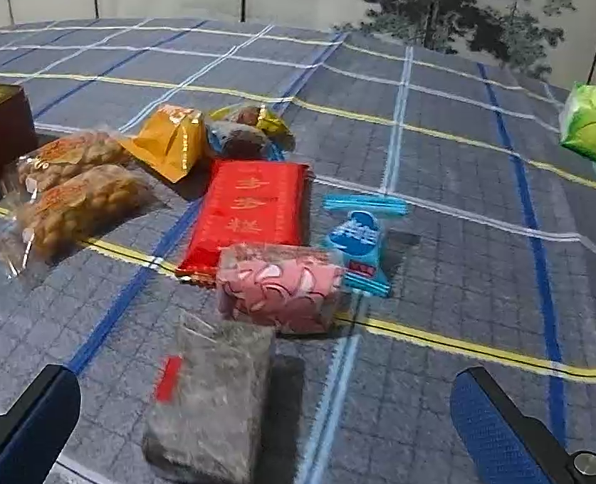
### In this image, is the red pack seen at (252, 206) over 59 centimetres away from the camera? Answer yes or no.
No.

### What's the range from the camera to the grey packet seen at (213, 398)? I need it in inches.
About 5.3 inches.

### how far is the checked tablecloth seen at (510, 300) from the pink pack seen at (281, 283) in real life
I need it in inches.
About 5.1 inches.

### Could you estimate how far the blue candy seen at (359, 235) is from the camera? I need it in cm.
About 20.9 centimetres.

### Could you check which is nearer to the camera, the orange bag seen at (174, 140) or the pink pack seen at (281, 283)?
The pink pack.

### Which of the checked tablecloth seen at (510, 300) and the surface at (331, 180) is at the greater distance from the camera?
The surface at (331, 180).

